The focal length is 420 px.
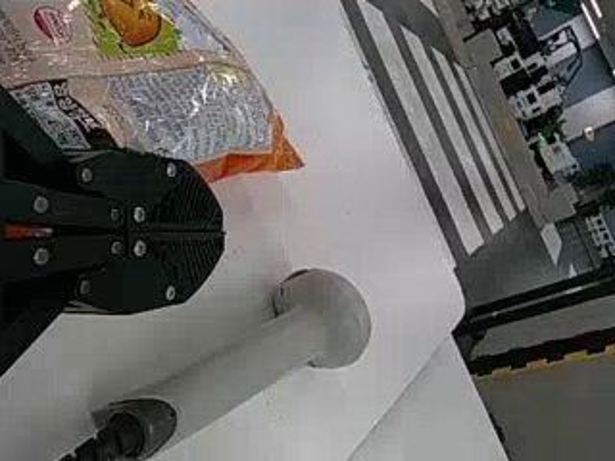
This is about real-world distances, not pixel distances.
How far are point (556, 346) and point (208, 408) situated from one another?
1409 mm

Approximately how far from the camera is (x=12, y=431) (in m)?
0.18

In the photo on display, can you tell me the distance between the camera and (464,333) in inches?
88.25

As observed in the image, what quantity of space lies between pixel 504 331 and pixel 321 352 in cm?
282.9

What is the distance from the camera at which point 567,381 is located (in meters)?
1.96

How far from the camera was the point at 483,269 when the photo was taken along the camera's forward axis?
3.18 m

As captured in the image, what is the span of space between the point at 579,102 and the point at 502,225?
1140.9cm

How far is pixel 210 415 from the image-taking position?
0.642 ft

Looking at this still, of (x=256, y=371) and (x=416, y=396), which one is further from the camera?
(x=416, y=396)

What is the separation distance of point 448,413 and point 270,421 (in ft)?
1.14

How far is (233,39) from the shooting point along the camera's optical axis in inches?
15.81

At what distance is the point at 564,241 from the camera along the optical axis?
7639 mm

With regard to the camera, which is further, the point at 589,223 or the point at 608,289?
the point at 589,223

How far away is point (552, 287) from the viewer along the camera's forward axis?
230.3 cm

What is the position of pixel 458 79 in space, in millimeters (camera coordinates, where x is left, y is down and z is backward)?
(-1974, -1975, -5255)

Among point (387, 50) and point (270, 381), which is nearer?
point (270, 381)

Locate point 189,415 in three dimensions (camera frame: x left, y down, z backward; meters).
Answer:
(0.051, 0.081, -0.188)
